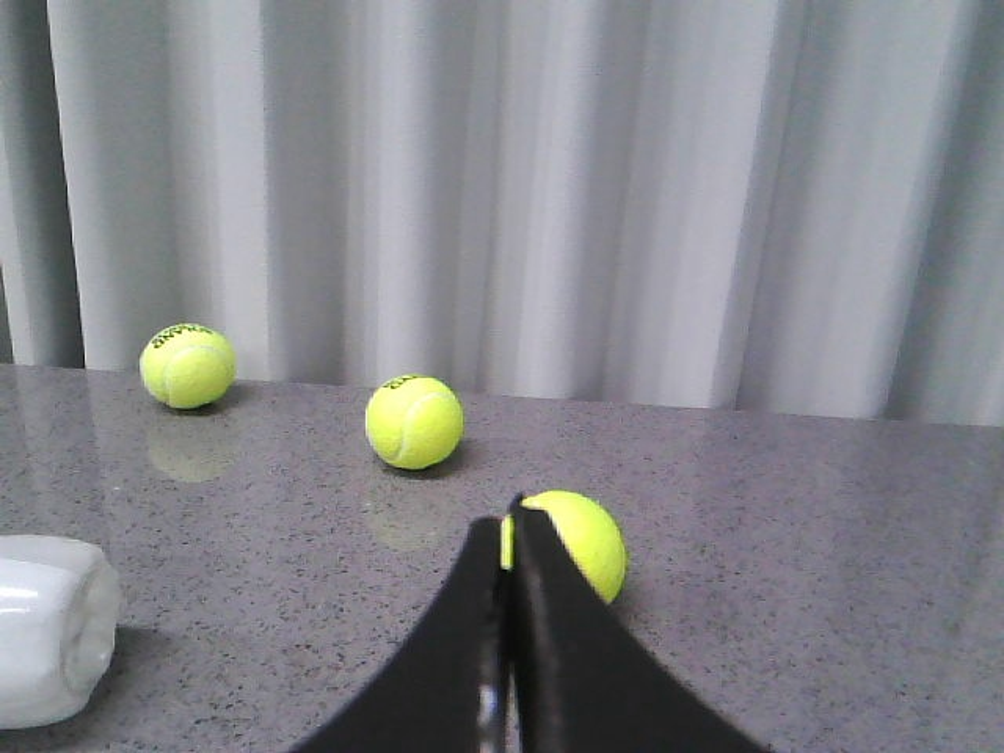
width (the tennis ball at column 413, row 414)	6.7 centimetres
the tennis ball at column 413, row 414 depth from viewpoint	51.5 centimetres
